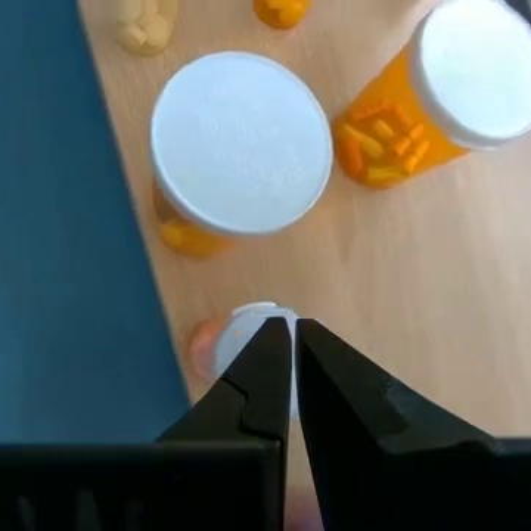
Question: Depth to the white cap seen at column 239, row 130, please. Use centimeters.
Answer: About 11.7 cm.

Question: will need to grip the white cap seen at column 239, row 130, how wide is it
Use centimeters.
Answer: 4.5 cm wide.

